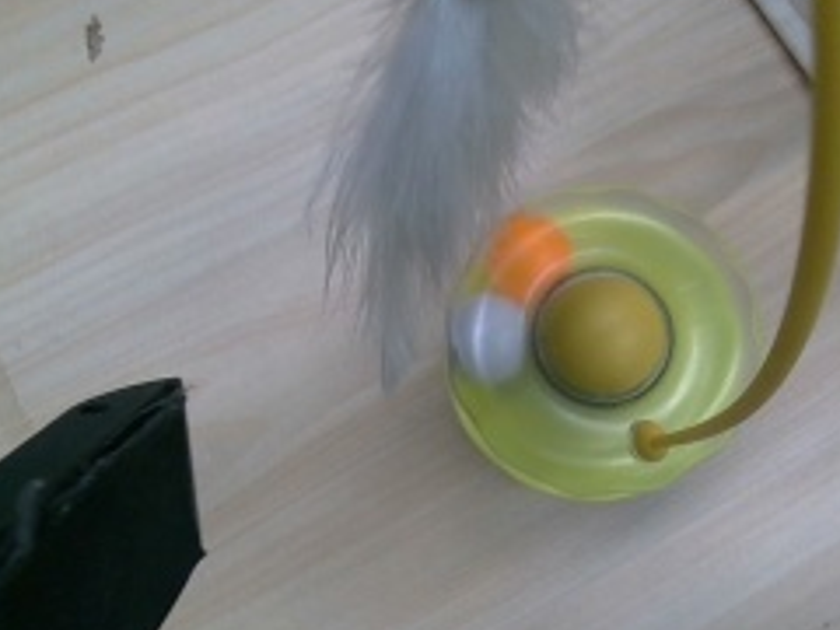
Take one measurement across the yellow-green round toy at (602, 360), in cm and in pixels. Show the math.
Real size ≈ 9.2 cm
Edges: (602, 190), (602, 498)
Apparent size = 498 - 190 = 308 px
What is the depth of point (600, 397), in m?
0.210
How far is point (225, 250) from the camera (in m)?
0.256
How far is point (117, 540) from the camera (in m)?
0.074
